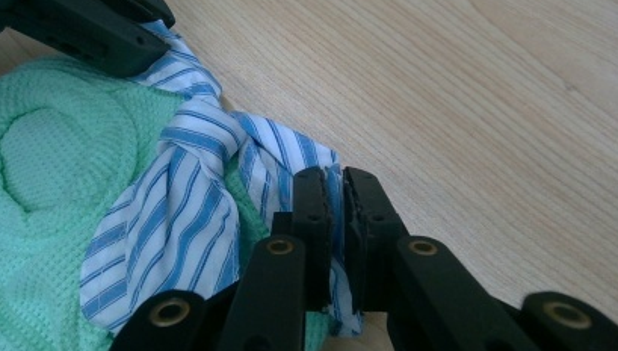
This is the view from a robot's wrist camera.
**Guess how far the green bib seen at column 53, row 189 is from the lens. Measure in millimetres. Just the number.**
113

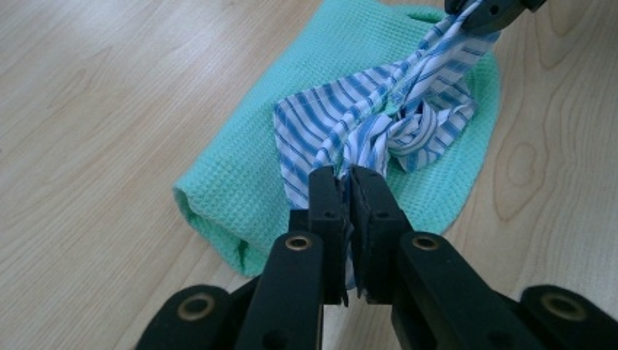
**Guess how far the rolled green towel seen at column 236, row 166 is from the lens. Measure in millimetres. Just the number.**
137

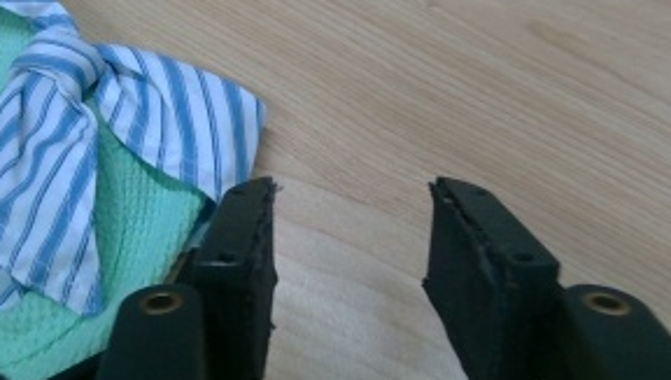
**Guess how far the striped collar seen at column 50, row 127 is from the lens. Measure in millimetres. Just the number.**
138

